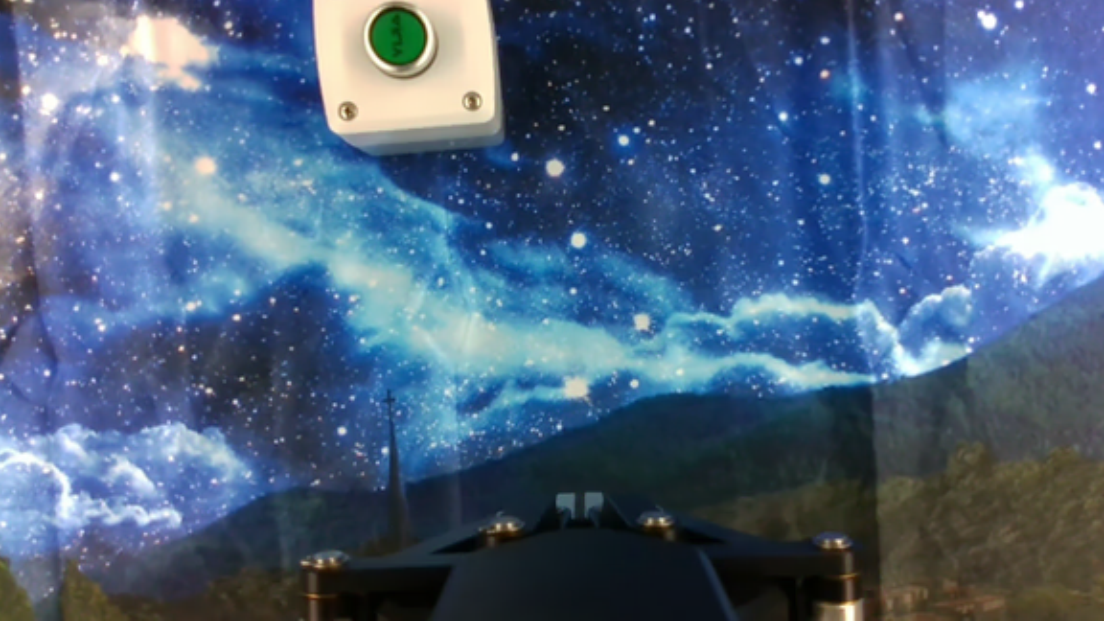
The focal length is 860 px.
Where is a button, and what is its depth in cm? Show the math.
Pixel: (401, 46)
Opposite edges: (401, 4), (401, 75)
Size in the image = 75 - 4 = 71 px
Actual size ~ 2.8 cm
Distance = focal length * actual size / size in the image = 860 * 2.8 / 71 = 33.9 cm
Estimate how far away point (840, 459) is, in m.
0.445
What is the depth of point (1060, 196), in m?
0.447
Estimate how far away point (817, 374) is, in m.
0.444
